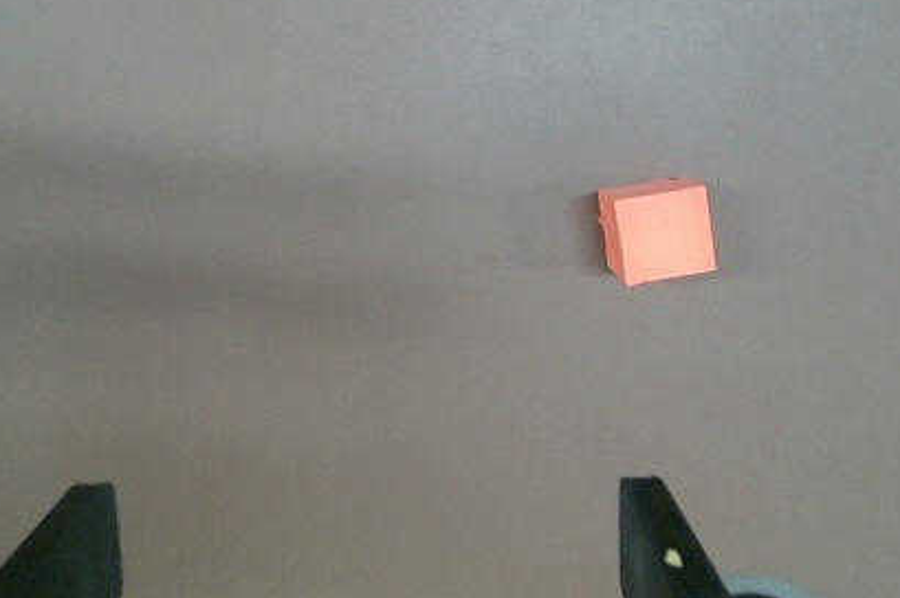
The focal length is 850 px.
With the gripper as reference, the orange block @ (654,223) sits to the right.
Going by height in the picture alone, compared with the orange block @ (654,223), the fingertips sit lower.
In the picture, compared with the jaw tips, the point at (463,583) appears lower.
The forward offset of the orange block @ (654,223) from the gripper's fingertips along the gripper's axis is 39.9 cm.
